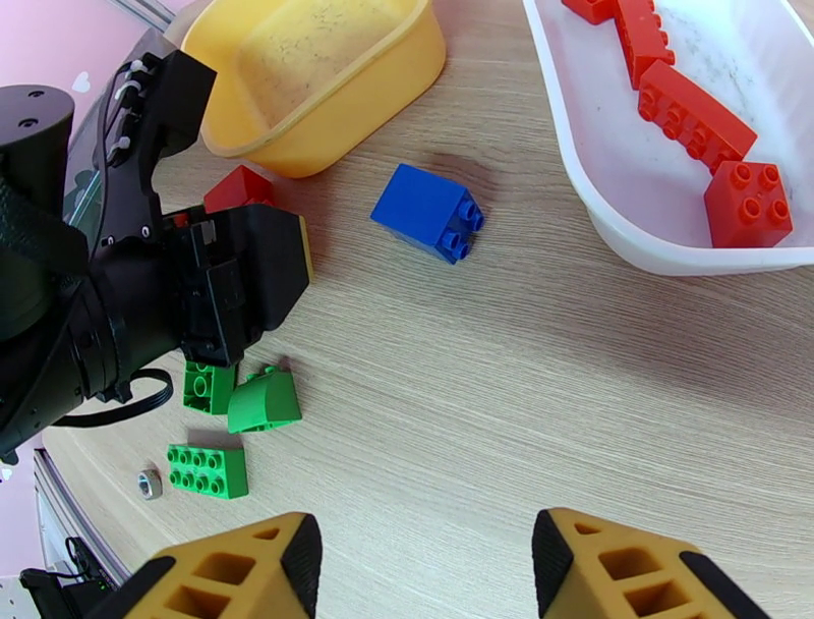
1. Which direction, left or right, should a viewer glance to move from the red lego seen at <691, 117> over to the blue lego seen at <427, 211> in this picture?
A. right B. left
B
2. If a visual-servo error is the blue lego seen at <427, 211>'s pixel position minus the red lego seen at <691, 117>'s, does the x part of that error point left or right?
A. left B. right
A
